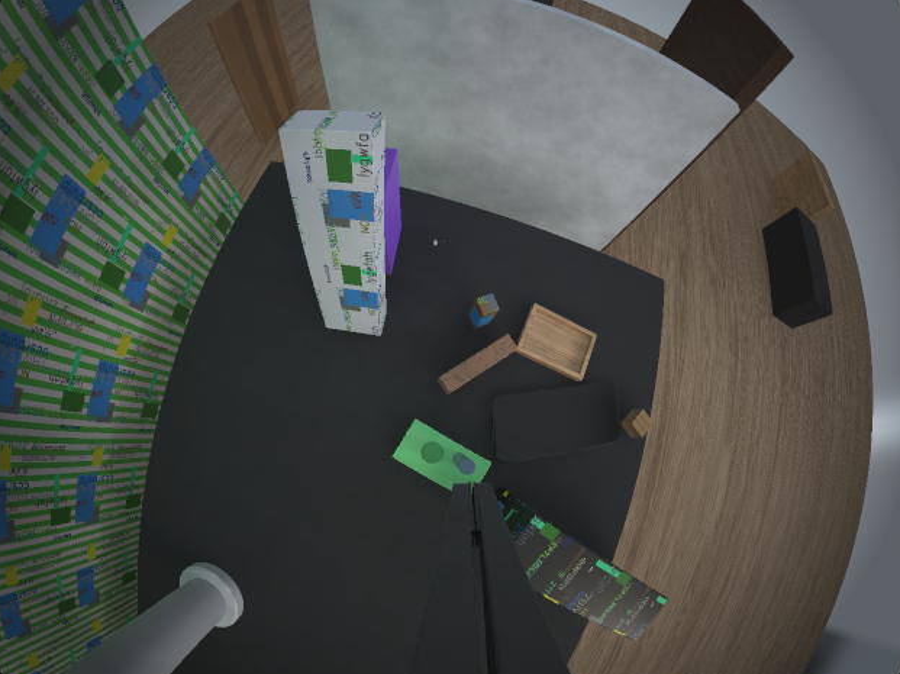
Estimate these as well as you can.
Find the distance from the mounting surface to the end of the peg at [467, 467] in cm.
5.9
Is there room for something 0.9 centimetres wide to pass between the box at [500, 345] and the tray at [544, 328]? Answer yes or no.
no
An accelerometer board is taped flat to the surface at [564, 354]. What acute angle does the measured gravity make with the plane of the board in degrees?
89
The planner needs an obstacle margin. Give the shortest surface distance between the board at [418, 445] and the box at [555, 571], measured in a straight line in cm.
2.2
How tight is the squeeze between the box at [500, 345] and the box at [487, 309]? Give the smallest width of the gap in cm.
2.3
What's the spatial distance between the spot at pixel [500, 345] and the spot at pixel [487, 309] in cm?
4.2
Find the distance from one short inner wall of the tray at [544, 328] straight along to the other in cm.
7.7
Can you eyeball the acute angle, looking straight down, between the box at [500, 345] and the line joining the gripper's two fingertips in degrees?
33
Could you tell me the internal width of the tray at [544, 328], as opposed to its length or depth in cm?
5.0
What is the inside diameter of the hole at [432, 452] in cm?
2.4
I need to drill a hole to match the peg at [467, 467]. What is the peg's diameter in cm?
1.4
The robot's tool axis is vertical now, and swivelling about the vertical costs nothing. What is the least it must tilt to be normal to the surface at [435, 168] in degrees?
90
